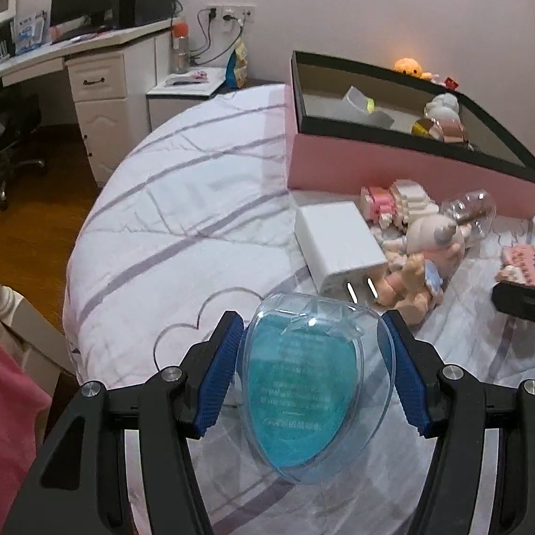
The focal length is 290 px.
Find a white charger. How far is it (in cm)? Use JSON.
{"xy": [340, 249], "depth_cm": 15.5}
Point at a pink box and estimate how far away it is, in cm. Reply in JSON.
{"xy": [332, 153], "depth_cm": 19.7}
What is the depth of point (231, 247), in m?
0.16
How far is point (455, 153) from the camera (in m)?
0.20
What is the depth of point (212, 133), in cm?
25.0
